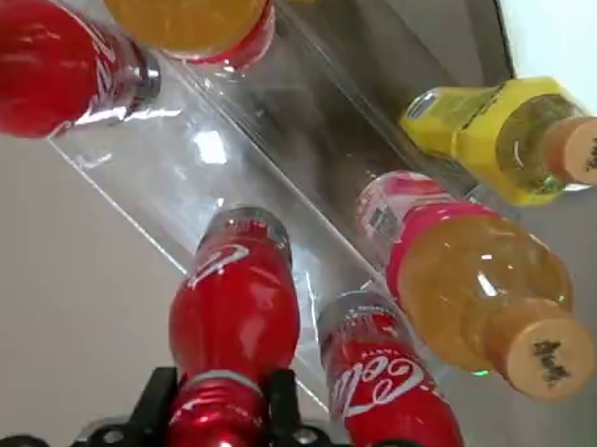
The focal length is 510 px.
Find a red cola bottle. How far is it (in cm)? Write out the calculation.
Pixel: (237, 308)
Edge pixels: (172, 352), (291, 357)
Apparent size = √((291 − 172)² + (357 − 352)²) = 119 px
True size ≈ 4.0 cm
Depth = focal length × true size / apparent size = 510 × 4.0 / 119 = 17.1 cm
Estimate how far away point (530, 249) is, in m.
0.21
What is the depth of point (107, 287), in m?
0.48
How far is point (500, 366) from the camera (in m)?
0.17
